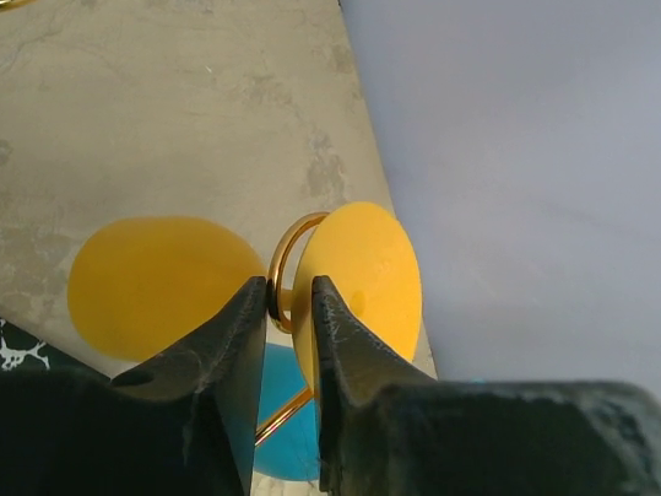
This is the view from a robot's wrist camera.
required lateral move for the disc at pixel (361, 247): right
